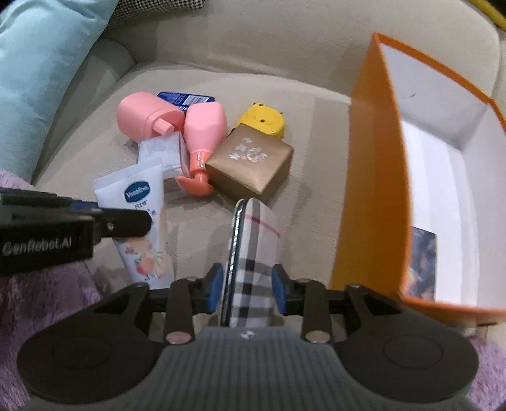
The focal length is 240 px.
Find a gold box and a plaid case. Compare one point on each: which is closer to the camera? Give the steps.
Gold box: at (249, 167), depth ≈ 18.1 cm
Plaid case: at (253, 253), depth ≈ 12.7 cm
Compare the depths: 12.7 < 18.1
Closer to the camera: plaid case
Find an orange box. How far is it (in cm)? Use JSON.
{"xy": [370, 189], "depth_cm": 15.4}
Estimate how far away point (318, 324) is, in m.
0.062
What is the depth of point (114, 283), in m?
0.179
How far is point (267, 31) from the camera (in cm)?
29.2
